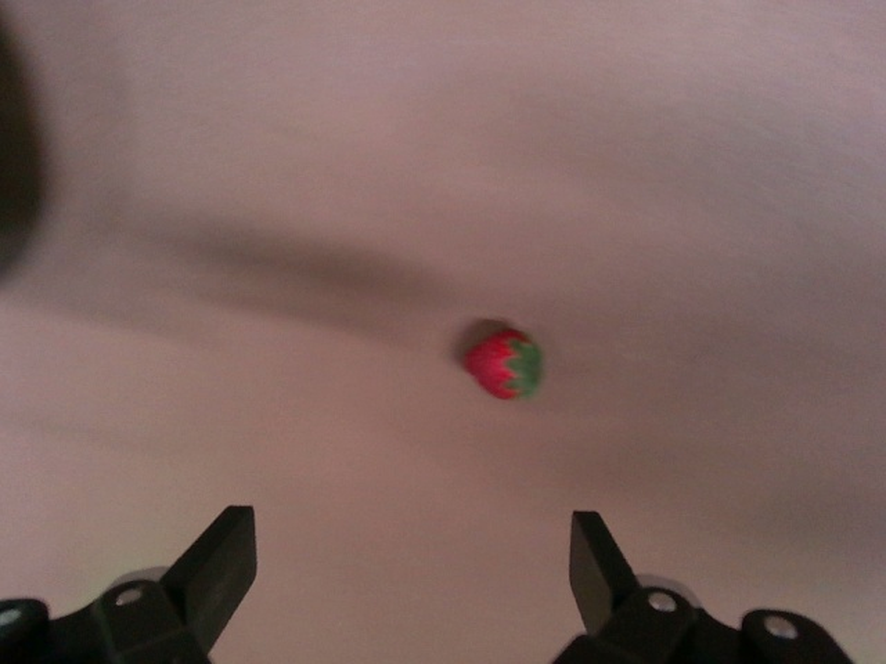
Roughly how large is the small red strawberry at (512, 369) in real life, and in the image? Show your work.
Real size: about 3.0 cm
Edges: (486, 341), (533, 392)
Size in pixels = sqrt((533 - 486)^2 + (392 - 341)^2) = 69 px
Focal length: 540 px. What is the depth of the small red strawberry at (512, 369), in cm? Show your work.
Depth = focal length * real size / size in pixels = 540 * 3.0 / 69 = 23.5 cm
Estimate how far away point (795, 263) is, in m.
0.230
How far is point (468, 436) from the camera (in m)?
0.282
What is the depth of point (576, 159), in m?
0.209
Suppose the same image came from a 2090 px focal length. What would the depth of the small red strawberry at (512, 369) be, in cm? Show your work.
Depth = focal length * real size / size in pixels = 2090 * 3.0 / 69 = 90.9 cm
